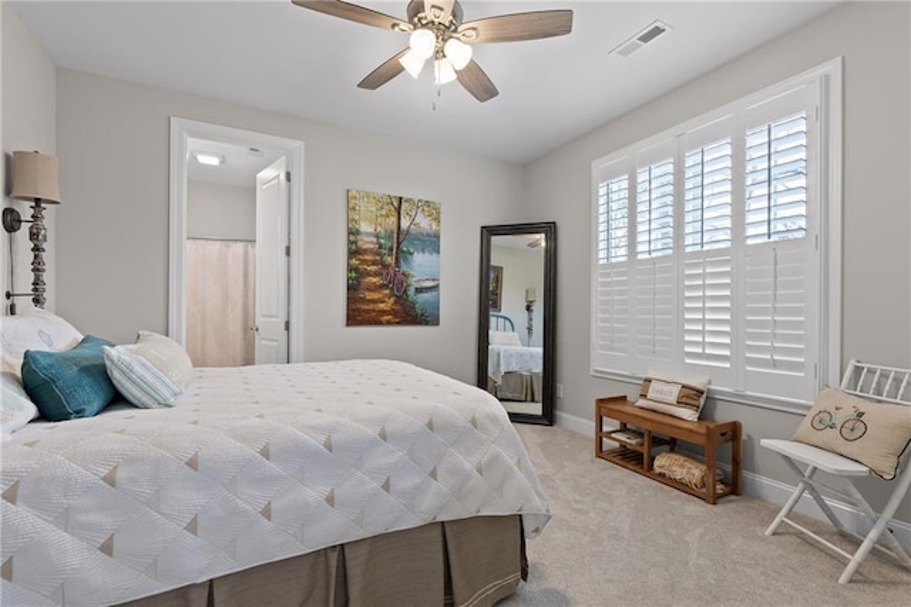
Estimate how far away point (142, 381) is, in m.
1.553
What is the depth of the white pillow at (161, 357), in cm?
186.1
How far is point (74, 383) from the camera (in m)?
1.381
